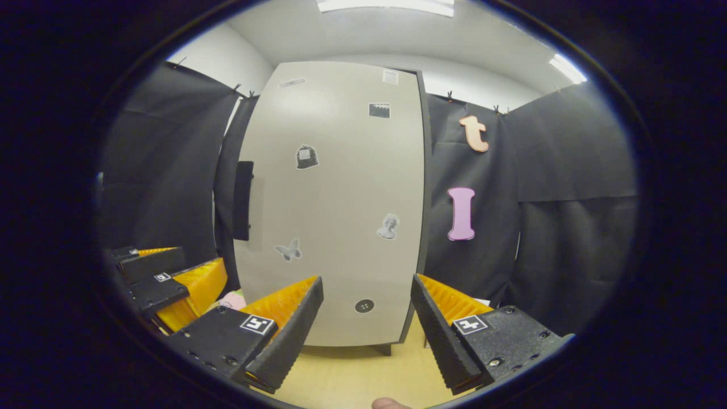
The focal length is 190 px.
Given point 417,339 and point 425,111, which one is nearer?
point 425,111

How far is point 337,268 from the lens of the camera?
25.0cm

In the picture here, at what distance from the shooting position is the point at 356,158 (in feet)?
0.842

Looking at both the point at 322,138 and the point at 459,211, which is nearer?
the point at 322,138

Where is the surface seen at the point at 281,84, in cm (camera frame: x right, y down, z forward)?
(-14.4, -24.1, 21.6)

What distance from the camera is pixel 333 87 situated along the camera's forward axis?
243 millimetres

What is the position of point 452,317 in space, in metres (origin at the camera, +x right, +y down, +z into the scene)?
(0.047, 0.068, 0.075)

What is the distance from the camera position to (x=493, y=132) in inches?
29.73

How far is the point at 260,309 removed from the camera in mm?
80

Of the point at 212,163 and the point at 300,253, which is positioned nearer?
the point at 300,253

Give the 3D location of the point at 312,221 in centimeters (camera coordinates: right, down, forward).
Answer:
(-7.3, 1.9, 24.1)

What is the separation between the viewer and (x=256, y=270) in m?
0.216

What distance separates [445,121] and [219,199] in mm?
1335

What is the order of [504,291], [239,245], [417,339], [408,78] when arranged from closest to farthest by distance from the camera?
[239,245], [408,78], [417,339], [504,291]

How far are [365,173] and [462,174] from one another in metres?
0.671

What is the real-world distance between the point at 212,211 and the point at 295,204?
0.980m

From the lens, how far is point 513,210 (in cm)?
69.2

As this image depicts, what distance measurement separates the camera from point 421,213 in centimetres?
28.2

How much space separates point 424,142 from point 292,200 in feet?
0.780

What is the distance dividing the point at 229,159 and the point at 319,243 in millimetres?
1004

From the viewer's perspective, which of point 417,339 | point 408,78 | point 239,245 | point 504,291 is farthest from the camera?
point 504,291

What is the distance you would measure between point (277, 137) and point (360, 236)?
20.4 centimetres

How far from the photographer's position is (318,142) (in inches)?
9.45
